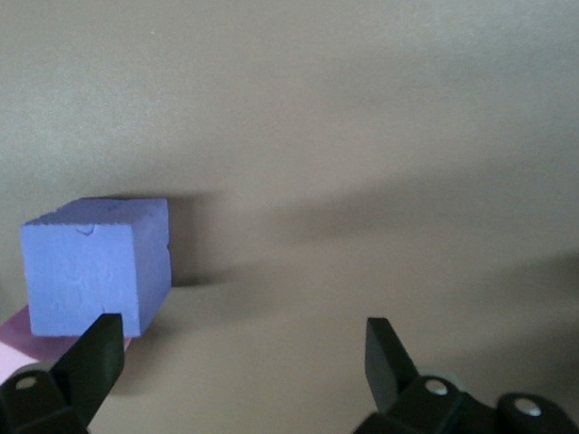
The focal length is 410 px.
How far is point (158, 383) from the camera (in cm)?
28.4
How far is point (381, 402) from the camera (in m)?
0.128
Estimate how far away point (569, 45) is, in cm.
22.9
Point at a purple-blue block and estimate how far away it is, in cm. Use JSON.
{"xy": [95, 253], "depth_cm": 20.5}
